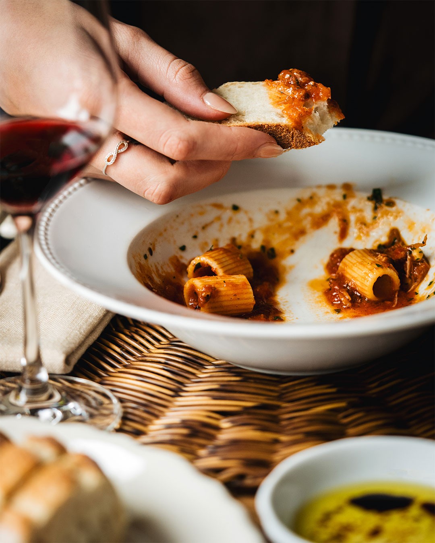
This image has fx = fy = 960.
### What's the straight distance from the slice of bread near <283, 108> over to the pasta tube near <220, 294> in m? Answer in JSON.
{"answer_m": 0.109}

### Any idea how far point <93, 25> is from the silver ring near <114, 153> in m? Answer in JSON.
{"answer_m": 0.126}

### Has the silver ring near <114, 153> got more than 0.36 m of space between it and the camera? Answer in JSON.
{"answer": true}

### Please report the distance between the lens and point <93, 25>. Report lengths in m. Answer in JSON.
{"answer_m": 0.390}

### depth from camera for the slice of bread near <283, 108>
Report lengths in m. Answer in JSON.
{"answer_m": 0.517}

